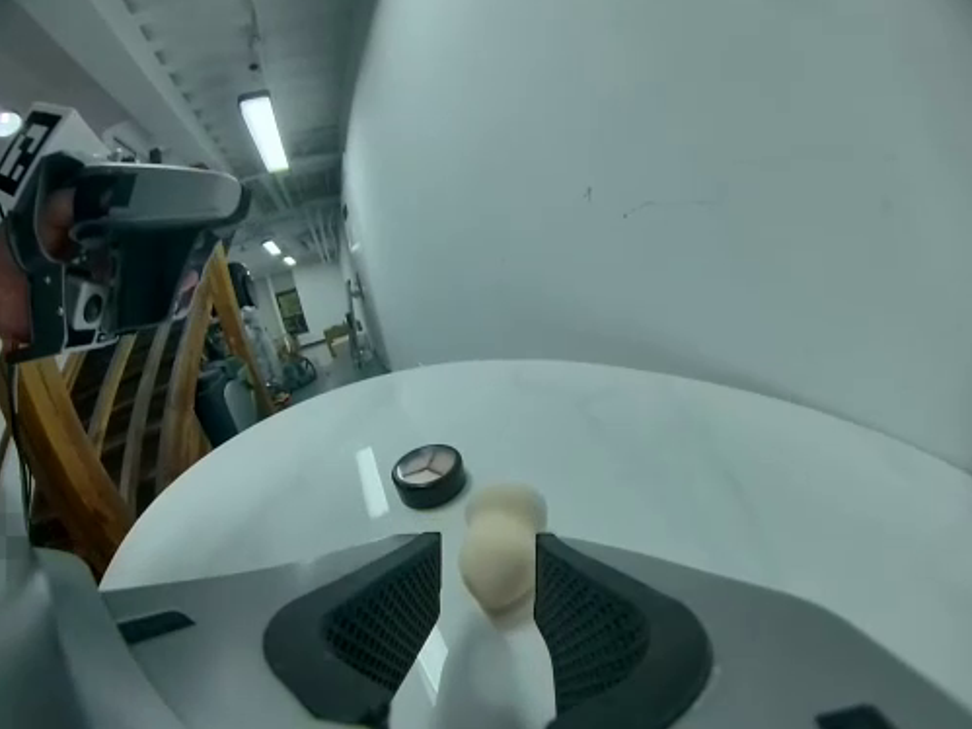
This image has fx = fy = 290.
1. Quick check: width of the compact (m)?
0.044m.
2. the depth at the compact (m)?
0.181m.
